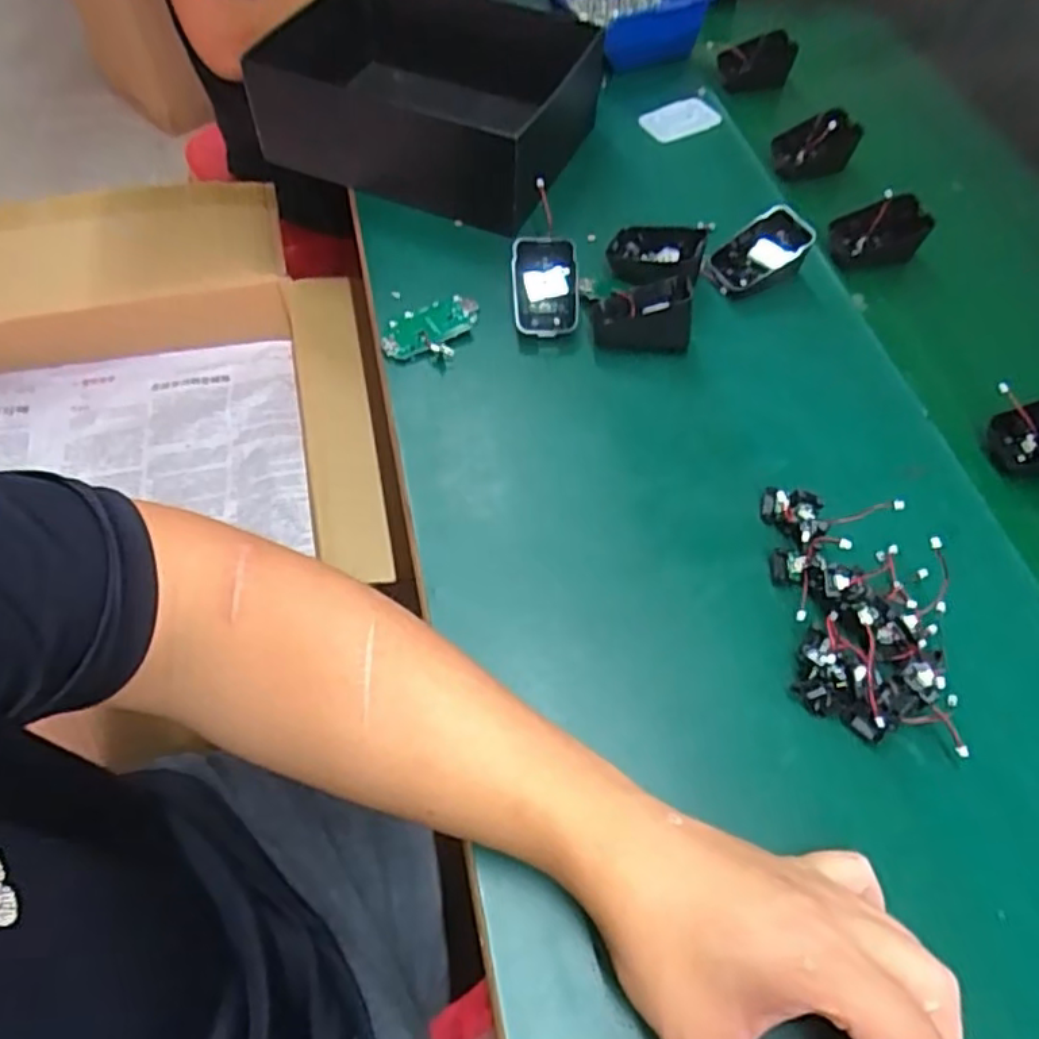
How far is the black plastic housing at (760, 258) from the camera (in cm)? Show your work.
Endpoints: (718, 290), (804, 221)
Real span ≈ 8.2 cm
Span in the image = √((804 - 718)² + (290 - 221)²) = 110 px
Focal length ≈ 770 px
Depth = focal length × real span / span in the image = 770 × 8.2 / 110 = 57.4 cm
